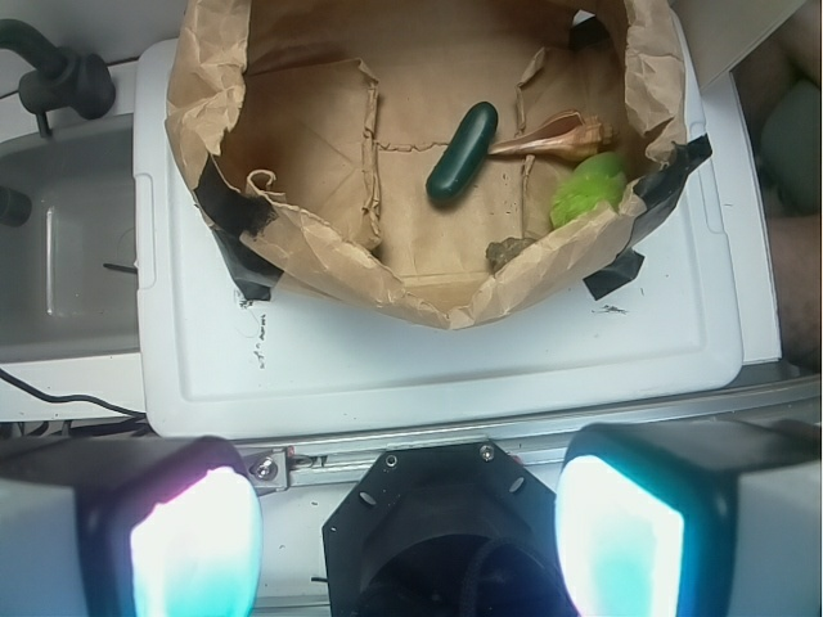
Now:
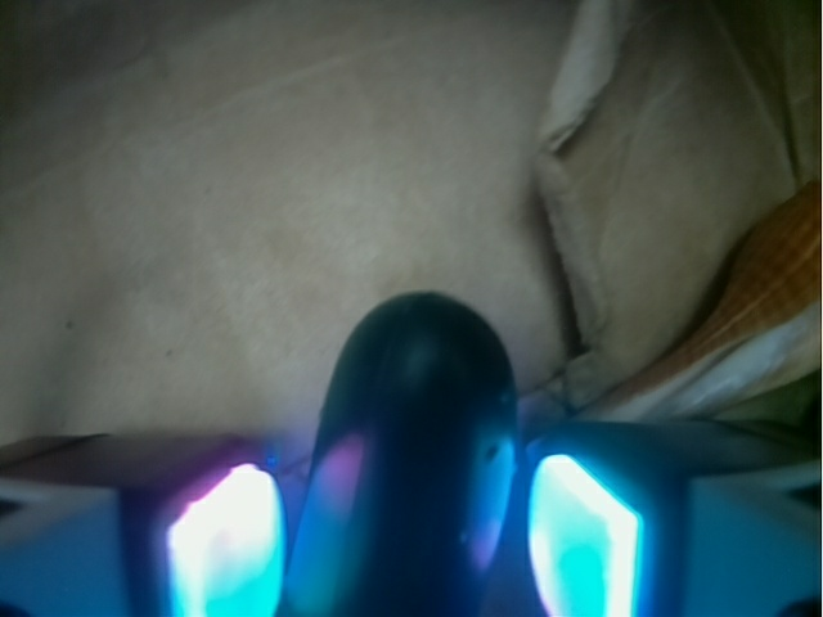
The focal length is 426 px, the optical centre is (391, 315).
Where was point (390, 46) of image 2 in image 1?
[496, 61]
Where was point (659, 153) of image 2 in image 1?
[549, 98]
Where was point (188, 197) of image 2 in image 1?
[443, 80]
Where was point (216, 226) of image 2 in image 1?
[447, 88]
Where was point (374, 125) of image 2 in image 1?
[488, 76]
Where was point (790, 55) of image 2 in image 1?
[593, 82]
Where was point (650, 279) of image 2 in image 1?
[538, 123]
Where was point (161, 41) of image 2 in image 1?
[447, 45]
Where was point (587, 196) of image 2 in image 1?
[528, 101]
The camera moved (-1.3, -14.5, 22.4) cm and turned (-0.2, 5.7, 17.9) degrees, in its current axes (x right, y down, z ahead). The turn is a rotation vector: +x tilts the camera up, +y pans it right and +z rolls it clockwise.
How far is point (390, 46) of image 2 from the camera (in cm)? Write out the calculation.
Match in image 1: (496, 61)
Lens distortion: too large to triangulate
Depth ≈ 6.6 cm
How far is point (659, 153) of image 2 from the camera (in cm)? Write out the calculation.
Match in image 1: (549, 98)
Lens distortion: too large to triangulate
Depth ≈ 6.4 cm
